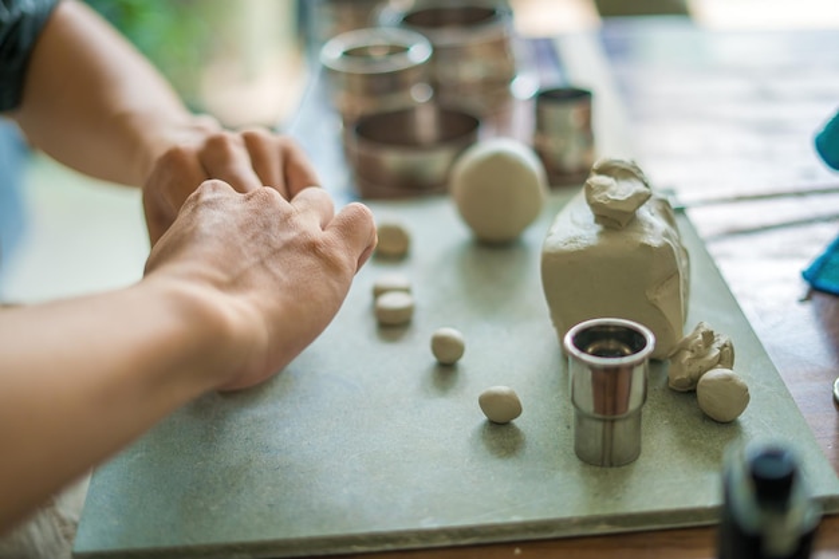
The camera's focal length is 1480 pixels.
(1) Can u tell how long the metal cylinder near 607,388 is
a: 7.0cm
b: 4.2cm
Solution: a
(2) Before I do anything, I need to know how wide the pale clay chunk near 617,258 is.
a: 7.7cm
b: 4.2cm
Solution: a
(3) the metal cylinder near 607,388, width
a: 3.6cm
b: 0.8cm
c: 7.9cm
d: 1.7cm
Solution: a
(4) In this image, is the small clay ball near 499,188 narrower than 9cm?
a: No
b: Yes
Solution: b
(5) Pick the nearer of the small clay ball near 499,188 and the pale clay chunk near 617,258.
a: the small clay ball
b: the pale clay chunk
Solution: b
